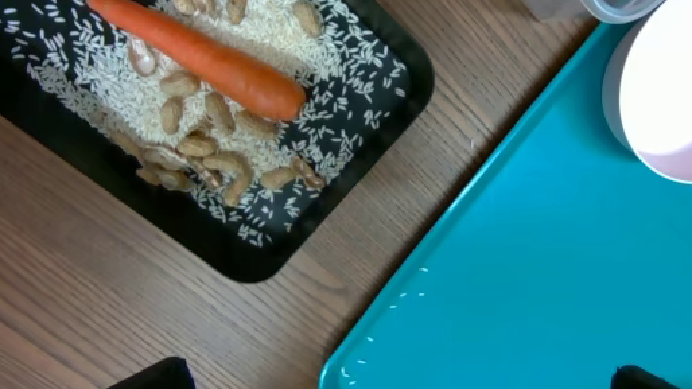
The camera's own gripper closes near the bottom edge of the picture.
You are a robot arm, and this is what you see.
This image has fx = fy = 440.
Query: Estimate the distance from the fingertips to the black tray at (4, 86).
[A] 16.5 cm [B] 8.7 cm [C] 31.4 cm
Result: [C] 31.4 cm
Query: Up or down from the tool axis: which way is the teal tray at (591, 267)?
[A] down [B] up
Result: [A] down
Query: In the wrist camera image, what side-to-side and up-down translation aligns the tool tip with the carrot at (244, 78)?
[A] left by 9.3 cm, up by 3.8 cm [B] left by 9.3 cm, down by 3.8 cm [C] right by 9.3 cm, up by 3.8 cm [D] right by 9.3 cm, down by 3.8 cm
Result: [A] left by 9.3 cm, up by 3.8 cm
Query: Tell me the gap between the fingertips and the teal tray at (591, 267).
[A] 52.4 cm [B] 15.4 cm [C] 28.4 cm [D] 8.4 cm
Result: [C] 28.4 cm
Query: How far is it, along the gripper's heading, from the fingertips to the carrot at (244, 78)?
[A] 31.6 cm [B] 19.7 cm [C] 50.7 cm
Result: [B] 19.7 cm
